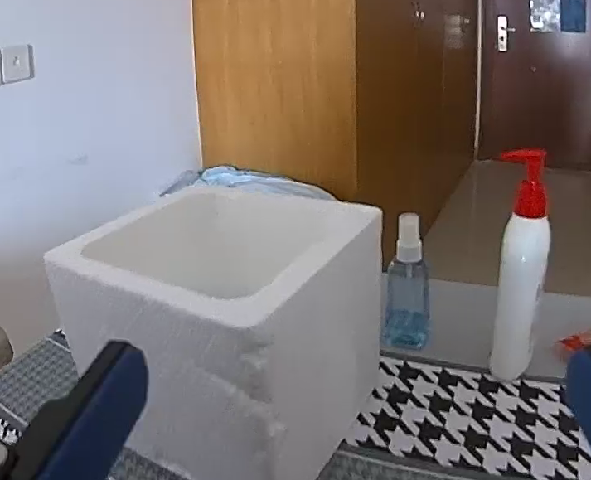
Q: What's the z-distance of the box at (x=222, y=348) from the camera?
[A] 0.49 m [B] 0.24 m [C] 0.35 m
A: B
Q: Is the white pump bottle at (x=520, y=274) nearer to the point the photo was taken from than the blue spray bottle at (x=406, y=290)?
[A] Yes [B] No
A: A
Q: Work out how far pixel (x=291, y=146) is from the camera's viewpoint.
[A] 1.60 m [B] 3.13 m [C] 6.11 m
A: A
